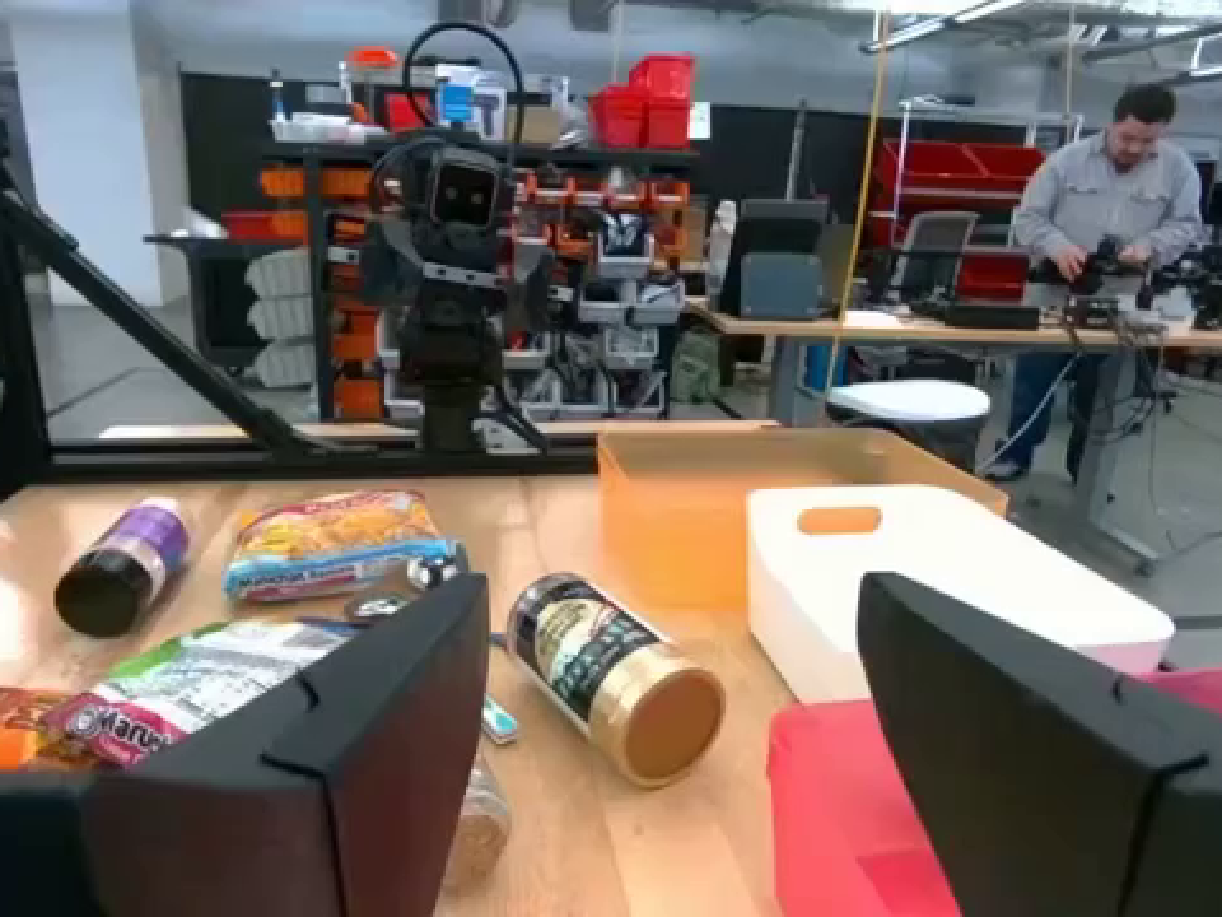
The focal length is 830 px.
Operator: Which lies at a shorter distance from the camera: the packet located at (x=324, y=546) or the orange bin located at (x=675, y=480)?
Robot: packet
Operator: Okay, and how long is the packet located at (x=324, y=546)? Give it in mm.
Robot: 121
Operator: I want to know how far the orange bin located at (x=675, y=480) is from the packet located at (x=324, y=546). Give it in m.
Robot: 0.30
